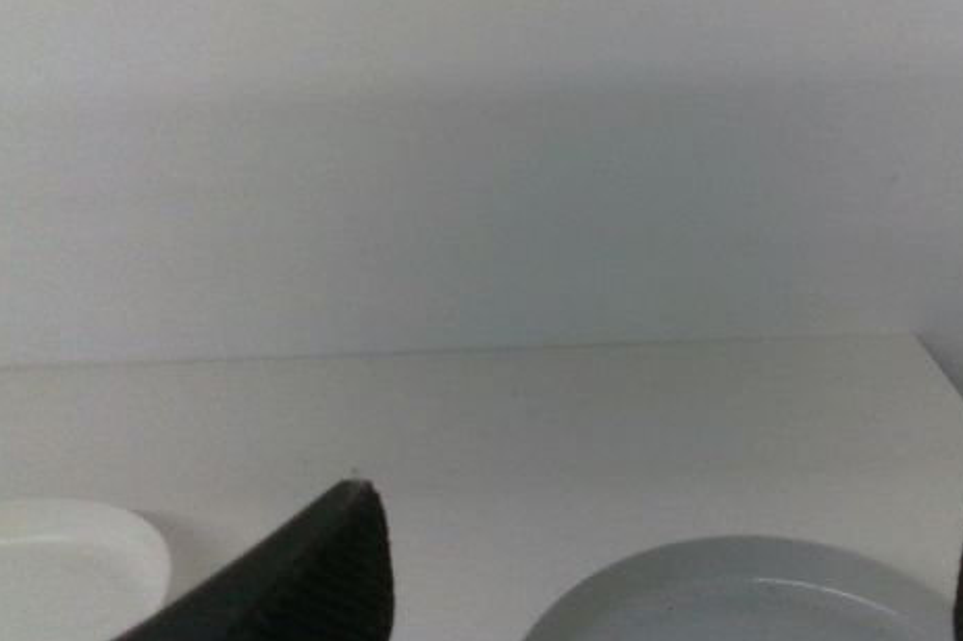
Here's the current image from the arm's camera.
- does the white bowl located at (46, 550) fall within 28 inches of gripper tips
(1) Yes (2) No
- 1
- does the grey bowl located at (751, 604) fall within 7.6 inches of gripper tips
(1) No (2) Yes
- 1
